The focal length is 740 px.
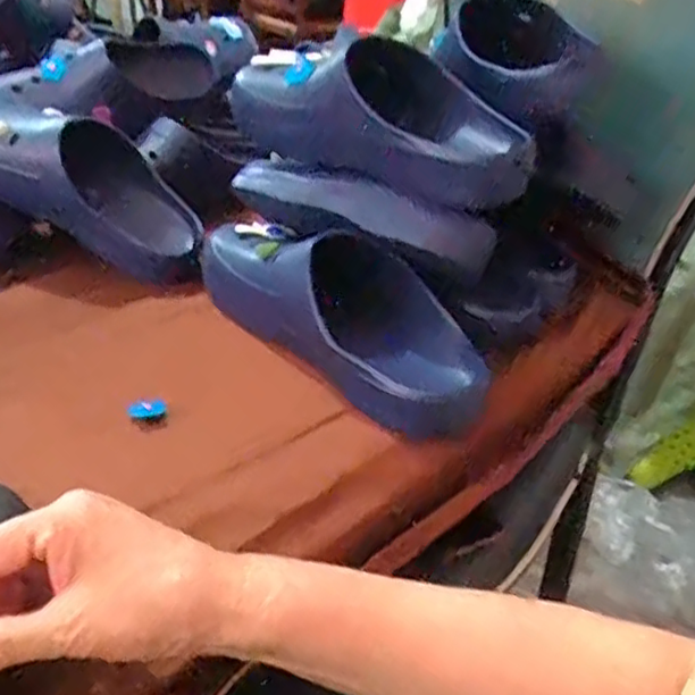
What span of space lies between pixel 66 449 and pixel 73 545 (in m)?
0.428

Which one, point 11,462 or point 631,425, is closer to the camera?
point 11,462

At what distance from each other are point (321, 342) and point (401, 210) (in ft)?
0.405

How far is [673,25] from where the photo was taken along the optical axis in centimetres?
75.7

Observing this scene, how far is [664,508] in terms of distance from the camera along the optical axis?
1.347m

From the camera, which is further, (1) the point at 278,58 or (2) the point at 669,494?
(2) the point at 669,494

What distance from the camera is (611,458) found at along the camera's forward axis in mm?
1392

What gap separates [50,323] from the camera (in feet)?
2.220

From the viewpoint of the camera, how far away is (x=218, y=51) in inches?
42.14

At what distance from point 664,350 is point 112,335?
101.8 centimetres

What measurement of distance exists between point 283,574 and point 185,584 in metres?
0.044

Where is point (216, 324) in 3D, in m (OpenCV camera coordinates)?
(-0.130, -0.023, 0.736)

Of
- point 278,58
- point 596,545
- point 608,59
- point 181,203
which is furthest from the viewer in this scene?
point 596,545

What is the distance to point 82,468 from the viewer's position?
0.701 m

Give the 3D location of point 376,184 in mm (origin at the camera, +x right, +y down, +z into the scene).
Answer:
(23, -128, 584)

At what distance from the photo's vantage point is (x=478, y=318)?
0.626 m

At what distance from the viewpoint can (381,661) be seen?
0.312 metres

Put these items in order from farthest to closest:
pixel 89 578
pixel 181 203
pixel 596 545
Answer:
pixel 596 545, pixel 181 203, pixel 89 578

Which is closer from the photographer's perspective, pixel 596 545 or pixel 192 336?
pixel 192 336

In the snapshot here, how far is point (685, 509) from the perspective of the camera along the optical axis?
1337mm

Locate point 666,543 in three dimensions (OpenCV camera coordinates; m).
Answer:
(0.539, 0.332, 1.257)

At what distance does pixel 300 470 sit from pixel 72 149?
37.6cm

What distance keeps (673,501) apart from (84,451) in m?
1.079
